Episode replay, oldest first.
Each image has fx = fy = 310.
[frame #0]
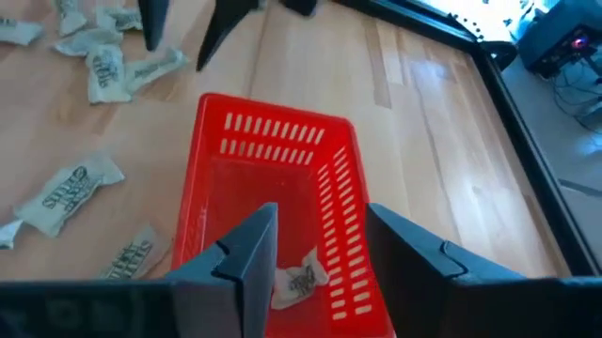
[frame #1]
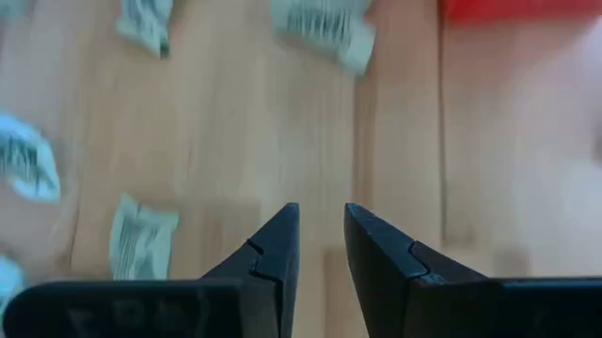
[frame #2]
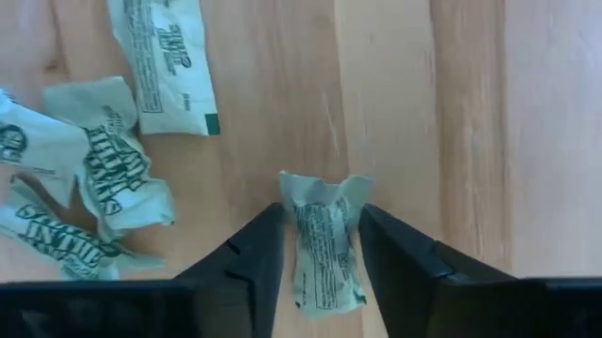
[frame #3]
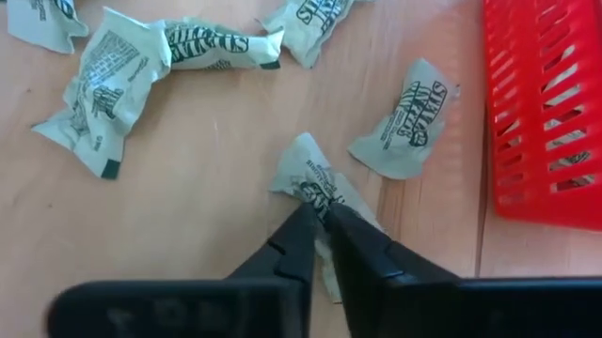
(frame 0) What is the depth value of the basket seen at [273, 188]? Approximately 9.5 inches.
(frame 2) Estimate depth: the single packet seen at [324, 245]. Approximately 4.2 inches.
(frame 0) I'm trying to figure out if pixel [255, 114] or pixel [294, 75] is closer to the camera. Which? Pixel [255, 114].
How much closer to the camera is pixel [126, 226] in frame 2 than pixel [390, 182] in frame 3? 0.9 inches.
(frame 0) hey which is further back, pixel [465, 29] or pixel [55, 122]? Pixel [465, 29].
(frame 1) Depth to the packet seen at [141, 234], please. Approximately 5.5 inches.
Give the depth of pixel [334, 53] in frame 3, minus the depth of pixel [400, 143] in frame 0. -7.7 inches.
